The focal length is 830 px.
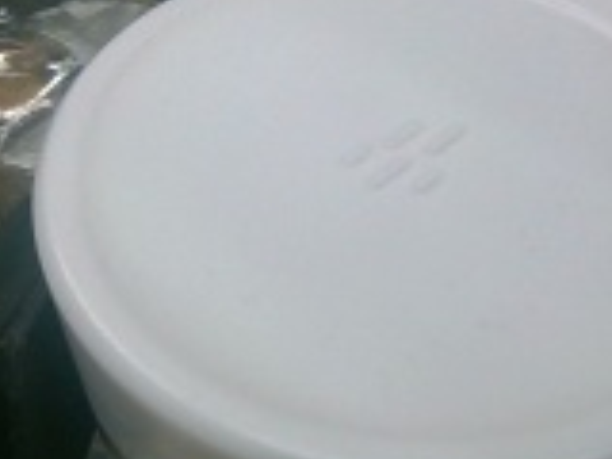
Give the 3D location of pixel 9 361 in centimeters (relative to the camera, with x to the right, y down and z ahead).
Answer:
(-2.6, 1.1, 7.3)

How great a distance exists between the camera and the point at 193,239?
7.4cm

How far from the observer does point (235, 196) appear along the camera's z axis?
7.7 centimetres

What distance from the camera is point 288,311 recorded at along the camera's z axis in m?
0.07

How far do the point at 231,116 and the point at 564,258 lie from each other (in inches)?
1.37

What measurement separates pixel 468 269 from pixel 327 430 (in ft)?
0.07

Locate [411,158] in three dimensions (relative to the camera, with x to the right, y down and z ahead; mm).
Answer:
(10, -7, 81)

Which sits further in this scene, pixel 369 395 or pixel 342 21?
pixel 342 21

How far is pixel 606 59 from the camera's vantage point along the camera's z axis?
0.09 meters

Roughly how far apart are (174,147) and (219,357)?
24 mm

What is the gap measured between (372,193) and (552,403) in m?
0.03

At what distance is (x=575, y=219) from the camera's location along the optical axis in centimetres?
7.6

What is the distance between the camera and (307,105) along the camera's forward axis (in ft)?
0.28

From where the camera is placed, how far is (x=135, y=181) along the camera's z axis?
0.252ft

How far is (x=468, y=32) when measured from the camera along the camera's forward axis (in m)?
0.09

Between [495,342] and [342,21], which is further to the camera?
[342,21]

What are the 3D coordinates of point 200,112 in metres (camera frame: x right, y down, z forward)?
(-0.011, -0.012, 0.084)

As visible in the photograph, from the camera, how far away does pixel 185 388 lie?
0.06m
